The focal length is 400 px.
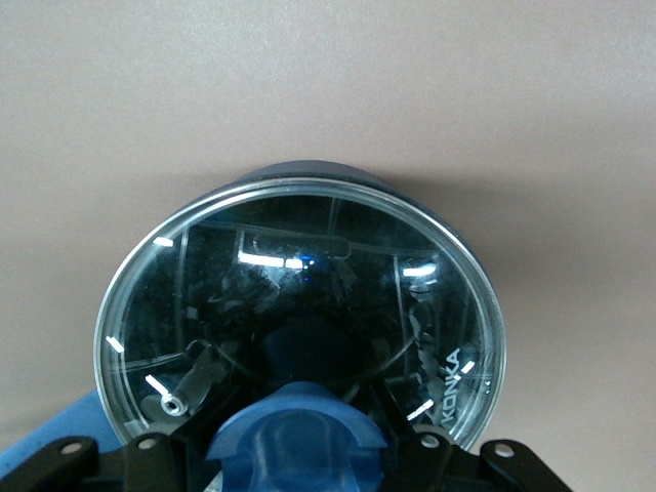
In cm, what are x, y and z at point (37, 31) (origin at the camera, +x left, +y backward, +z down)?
(14.6, -19.7, -10.9)

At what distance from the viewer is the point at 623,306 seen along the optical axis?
262mm

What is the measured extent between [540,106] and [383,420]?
189 mm

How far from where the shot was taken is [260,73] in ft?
0.679

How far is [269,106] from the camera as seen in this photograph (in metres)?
0.212

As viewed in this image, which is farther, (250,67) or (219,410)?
(250,67)

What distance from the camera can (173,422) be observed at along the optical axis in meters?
0.165

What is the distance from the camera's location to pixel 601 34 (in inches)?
8.09

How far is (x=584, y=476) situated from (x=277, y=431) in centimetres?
31.3

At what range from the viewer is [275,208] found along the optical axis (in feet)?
0.554

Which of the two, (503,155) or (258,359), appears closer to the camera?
(258,359)

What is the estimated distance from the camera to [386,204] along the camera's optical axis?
158 millimetres

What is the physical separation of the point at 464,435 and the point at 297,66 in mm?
198

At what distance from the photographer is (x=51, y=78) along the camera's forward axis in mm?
204

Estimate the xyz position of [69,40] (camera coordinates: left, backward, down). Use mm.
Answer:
(132, -199, -106)

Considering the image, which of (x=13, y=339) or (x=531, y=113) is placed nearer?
(x=531, y=113)

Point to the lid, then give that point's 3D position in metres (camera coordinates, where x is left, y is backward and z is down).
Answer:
(309, 306), at (0.011, -0.188, 0.027)

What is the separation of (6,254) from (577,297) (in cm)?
35.7
